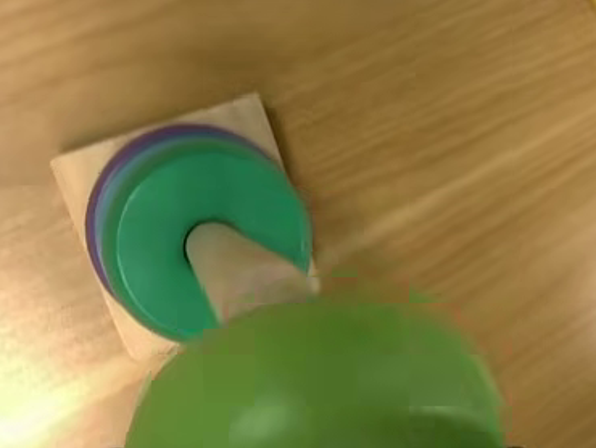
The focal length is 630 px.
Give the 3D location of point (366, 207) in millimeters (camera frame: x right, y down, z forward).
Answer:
(31, -7, 287)

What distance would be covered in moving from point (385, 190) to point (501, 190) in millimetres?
59

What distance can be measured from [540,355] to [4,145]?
0.27 meters

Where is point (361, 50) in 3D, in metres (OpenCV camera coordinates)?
(0.028, -0.075, 0.281)

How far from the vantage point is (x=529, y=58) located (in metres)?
0.30

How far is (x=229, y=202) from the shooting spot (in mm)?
193

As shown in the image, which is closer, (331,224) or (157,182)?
(157,182)

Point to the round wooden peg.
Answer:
(239, 273)

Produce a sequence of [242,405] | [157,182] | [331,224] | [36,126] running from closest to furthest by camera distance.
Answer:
1. [242,405]
2. [157,182]
3. [36,126]
4. [331,224]

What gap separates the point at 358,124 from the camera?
28.3 cm

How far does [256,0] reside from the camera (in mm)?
269

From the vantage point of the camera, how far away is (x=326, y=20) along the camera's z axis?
0.28 metres

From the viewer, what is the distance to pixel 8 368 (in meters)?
0.26

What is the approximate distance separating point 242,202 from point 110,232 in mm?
40

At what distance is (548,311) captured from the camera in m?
0.31

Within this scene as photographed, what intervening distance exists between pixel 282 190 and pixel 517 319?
169mm

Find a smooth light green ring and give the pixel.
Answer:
[308, 374]

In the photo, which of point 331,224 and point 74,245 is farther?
point 331,224

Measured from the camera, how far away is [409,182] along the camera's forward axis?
0.29m
